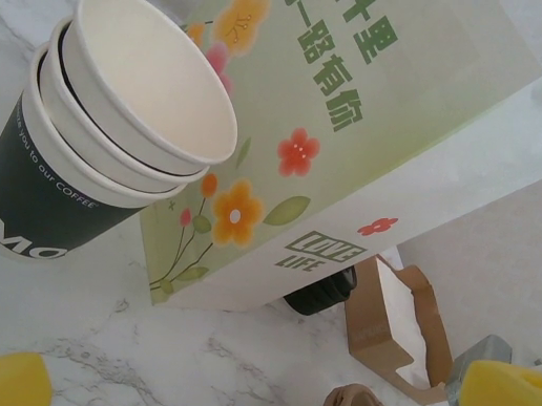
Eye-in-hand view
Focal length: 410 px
Prompt: In the camera view, is neither 'the gripper is right of the lidless banded paper cup at <41, 201>' nor 'the lidless banded paper cup at <41, 201> is left of the gripper' false?
Response: yes

Prompt: If this photo were rotated 180 degrees, would the lidless banded paper cup at <41, 201> end up right of centre?
Response: yes

